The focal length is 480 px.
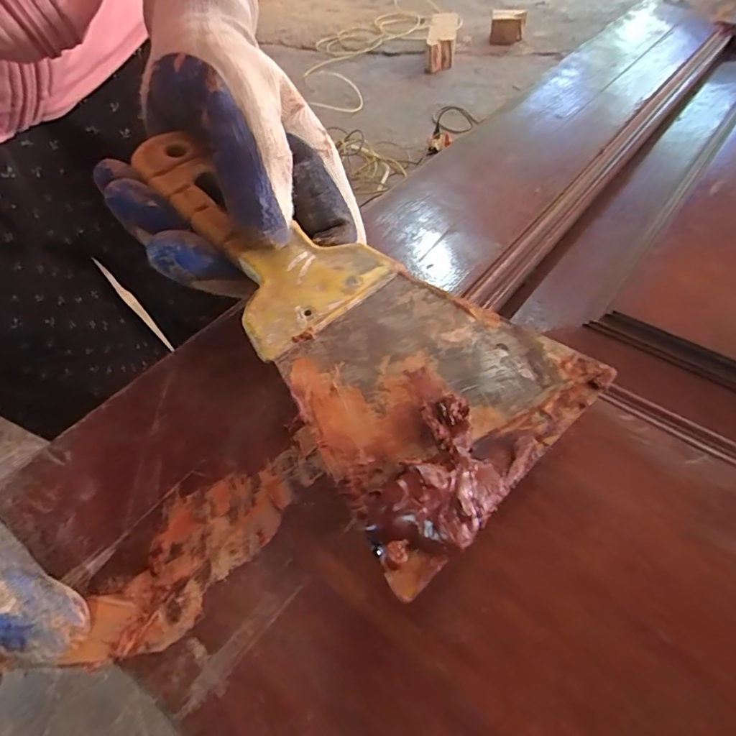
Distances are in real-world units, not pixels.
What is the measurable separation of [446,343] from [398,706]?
0.342 feet

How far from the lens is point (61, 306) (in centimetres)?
42.8

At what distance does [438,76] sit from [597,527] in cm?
257.4

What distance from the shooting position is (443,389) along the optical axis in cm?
15.1

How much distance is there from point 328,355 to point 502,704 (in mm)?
108

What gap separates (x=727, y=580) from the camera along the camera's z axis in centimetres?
14.1

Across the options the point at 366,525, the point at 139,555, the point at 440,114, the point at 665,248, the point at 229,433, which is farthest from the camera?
the point at 440,114

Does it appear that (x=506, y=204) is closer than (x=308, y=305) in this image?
No

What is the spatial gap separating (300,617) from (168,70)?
200 millimetres

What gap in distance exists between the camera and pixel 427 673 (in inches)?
5.12

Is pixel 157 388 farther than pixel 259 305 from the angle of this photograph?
Yes

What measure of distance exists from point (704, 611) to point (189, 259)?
194mm

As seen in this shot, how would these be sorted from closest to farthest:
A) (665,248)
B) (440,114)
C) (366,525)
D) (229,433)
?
(366,525) → (229,433) → (665,248) → (440,114)

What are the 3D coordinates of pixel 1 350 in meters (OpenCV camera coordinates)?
(-0.306, -0.015, 0.403)

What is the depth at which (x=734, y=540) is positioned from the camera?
14.9cm

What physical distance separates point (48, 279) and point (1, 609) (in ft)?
1.235

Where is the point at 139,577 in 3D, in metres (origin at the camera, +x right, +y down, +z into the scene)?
(-0.070, 0.064, 0.147)

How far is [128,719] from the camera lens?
0.744 meters

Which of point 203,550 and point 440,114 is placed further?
point 440,114

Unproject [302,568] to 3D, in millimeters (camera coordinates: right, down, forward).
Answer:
(-20, 61, 147)

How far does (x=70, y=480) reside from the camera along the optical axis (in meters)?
0.167

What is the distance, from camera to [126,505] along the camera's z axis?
161mm

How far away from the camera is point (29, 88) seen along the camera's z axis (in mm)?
305
